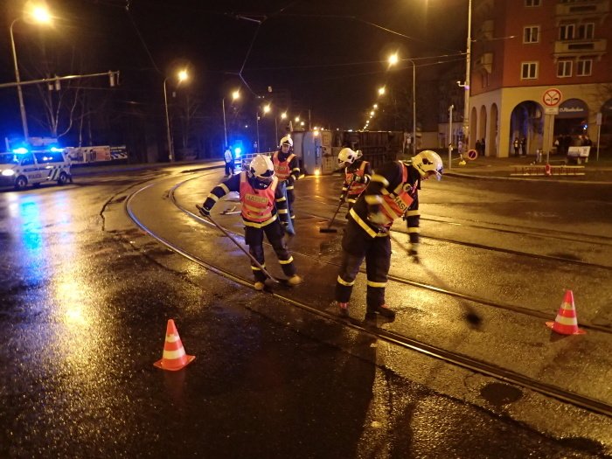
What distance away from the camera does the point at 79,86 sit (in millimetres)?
39375

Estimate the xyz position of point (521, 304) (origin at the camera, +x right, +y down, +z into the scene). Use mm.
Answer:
(2535, 885, 5891)

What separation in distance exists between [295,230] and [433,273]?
433 cm

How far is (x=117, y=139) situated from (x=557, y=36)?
4107 cm

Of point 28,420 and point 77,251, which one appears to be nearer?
point 28,420

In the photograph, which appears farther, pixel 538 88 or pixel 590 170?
pixel 538 88

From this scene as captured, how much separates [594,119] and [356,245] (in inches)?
1504

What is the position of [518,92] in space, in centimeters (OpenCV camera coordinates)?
(1592, -1031, 3759)

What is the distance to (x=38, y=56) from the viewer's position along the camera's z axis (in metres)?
38.8

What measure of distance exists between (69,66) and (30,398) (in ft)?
142

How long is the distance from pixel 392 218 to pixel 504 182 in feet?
56.5

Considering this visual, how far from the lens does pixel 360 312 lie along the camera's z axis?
5750 mm

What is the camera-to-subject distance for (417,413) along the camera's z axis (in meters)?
3.65

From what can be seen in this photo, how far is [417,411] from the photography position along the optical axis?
12.1 ft

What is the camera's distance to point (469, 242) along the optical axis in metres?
9.17

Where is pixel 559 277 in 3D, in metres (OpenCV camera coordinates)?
(3.53, 0.67, 6.96)

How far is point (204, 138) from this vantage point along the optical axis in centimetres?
6544

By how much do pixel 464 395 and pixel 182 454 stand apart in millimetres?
2135

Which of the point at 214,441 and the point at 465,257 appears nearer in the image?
the point at 214,441

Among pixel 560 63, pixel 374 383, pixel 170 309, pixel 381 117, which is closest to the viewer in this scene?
pixel 374 383

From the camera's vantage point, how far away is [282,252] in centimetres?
668

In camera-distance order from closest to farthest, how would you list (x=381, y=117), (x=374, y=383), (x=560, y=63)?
(x=374, y=383), (x=560, y=63), (x=381, y=117)

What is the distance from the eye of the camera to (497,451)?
10.5 ft
